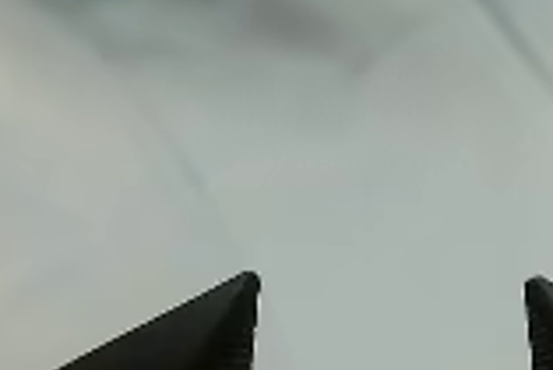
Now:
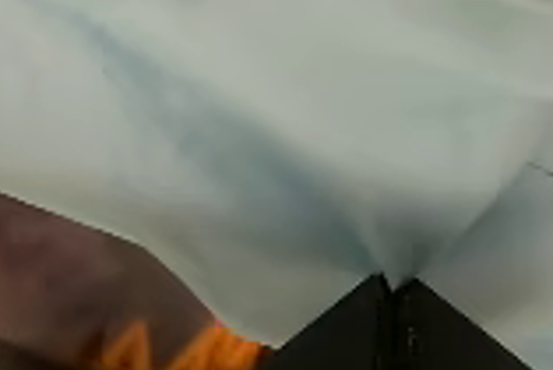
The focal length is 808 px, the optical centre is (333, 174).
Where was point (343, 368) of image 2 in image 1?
on the gripper
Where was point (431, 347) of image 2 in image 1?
on the gripper
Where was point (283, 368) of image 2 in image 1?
on the gripper
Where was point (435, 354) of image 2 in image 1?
on the gripper
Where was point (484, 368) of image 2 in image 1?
on the gripper
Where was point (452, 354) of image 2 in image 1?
on the gripper
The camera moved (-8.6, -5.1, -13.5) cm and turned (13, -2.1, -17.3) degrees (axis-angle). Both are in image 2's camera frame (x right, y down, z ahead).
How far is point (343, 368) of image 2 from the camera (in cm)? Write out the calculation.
Match in image 1: it moves with the camera, so can't triangulate
Depth ≈ 11.8 cm
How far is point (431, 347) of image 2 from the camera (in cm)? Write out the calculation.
Match in image 1: it moves with the camera, so can't triangulate
Depth ≈ 12.7 cm
